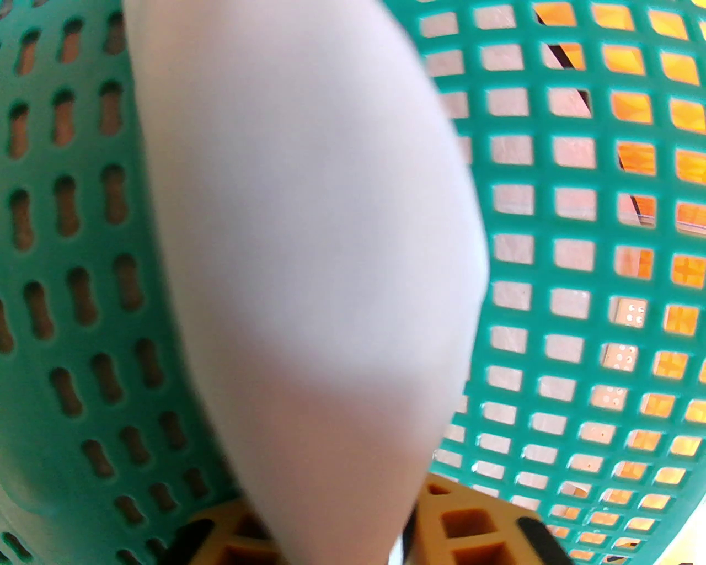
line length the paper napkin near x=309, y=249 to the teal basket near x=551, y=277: 5.2 cm.
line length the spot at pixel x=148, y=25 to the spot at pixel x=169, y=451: 8.2 cm.
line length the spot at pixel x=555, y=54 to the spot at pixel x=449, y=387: 24.0 cm.
